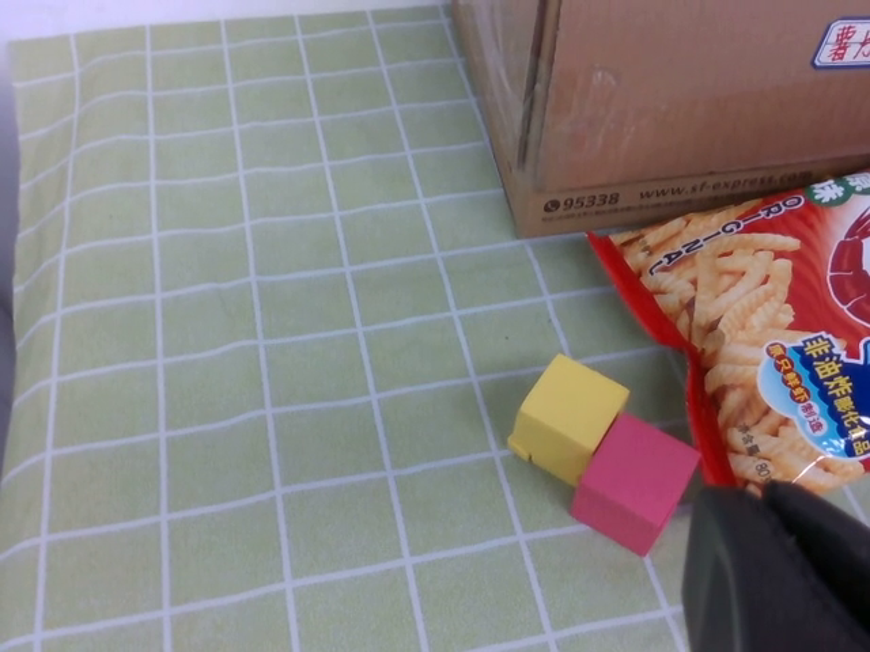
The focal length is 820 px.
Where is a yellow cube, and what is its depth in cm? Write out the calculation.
Pixel: (568, 410)
Endpoints: (536, 465), (593, 371)
Apparent span = √((593 - 536)² + (465 - 371)²) = 110 px
Actual span ≈ 4.8 cm
Depth = focal length · actual span / apparent span = 820 · 4.8 / 110 = 35.8 cm
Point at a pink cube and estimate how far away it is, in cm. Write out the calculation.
Pixel: (635, 478)
Endpoints: (605, 534), (661, 432)
Apparent span = √((661 - 605)² + (534 - 432)²) = 116 px
Actual span ≈ 4.8 cm
Depth = focal length · actual span / apparent span = 820 · 4.8 / 116 = 33.9 cm
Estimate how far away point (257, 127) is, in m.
0.494
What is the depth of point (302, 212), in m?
0.453
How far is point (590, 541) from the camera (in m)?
0.342
